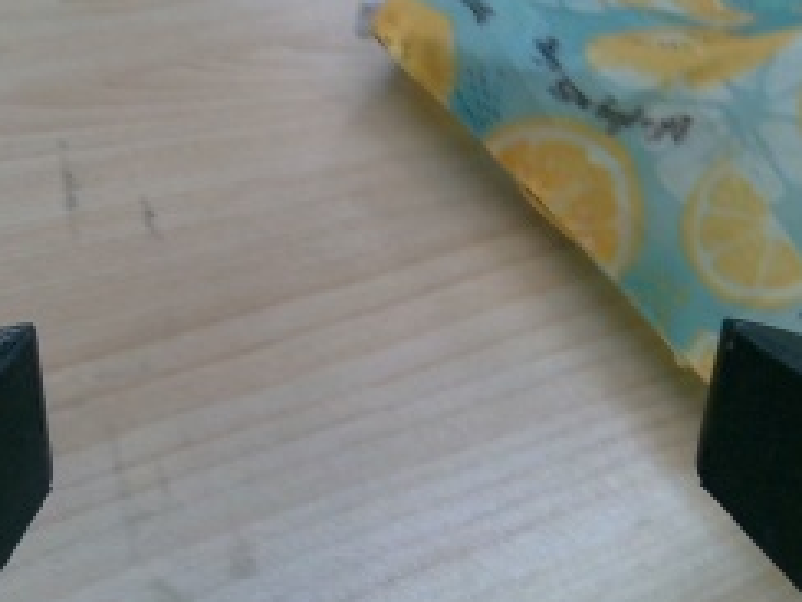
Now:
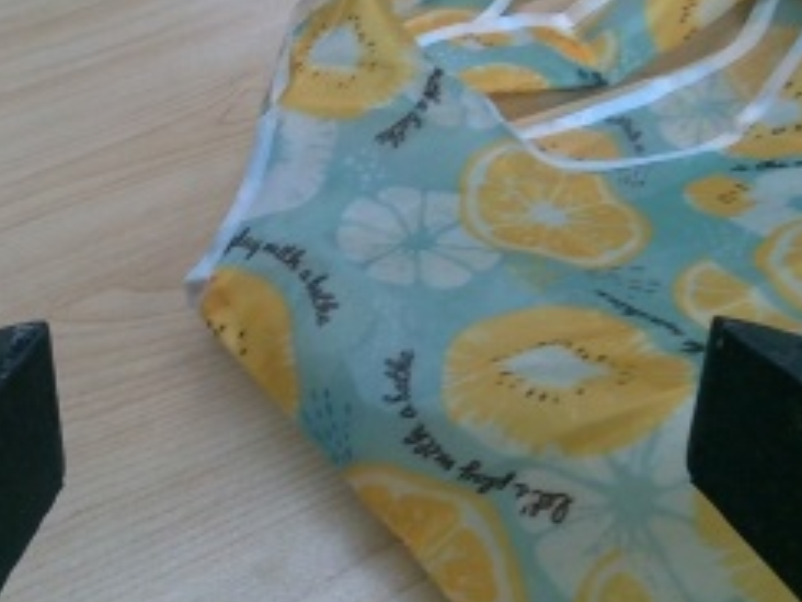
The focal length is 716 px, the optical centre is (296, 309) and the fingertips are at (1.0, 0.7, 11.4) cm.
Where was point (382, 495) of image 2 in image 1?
[520, 151]
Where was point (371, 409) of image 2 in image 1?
[522, 69]
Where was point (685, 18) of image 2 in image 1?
out of view
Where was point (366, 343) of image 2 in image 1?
[519, 33]
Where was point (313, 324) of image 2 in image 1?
[473, 24]
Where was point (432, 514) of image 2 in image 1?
[563, 160]
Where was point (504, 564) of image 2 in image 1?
[626, 184]
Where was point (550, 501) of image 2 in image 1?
[673, 126]
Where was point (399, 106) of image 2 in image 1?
out of view
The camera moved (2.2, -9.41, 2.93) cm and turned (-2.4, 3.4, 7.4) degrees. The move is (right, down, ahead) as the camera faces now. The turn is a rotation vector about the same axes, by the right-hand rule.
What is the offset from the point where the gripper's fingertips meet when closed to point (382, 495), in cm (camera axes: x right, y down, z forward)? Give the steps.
Same point in image 1: (520, 151)
Lens distortion: small
With the camera's turn undone = (520, 151) rotated by (2.4, -3.4, -7.4) degrees = (453, 97)
Shift in y = 97 - 495 = -398 px
Pixels from centre = 97 - 309 = -212 px
Depth = (focal length · move down - pixels from centre · move ahead) / shift = (716 · (-9.41) - (-212) · 2.93) / (-398) = (-6737.56 - (-621.16)) / (-398) = -6116.4 / (-398) = 15.4 cm
Right of the camera = (x - centre x) · depth / focal length = (382 - 296) · 15.4 / 716 = 1.8 cm
Down from the camera = (y - centre y) · depth / focal length = (495 - 309) · 15.4 / 716 = 4.0 cm
From the fingertips = (right, down, depth) - fingertips = (1.8, 4.0, 15.4) - (1.0, 0.7, 11.4) = (0.8, 3.3, 4.0) cm
Between the fingers? no
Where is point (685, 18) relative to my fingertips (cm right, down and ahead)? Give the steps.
Same point in image 1: out of view, so can't triangulate
Depth ≈ 26.1 cm
Right of the camera ≈ 14.3 cm
Down from the camera ≈ -10.7 cm
From the fingertips = (right, down, depth) - fingertips = (14.3, -10.7, 26.1) - (1.0, 0.7, 11.4) = (13.3, -11.4, 14.7) cm
Between the fingers? no
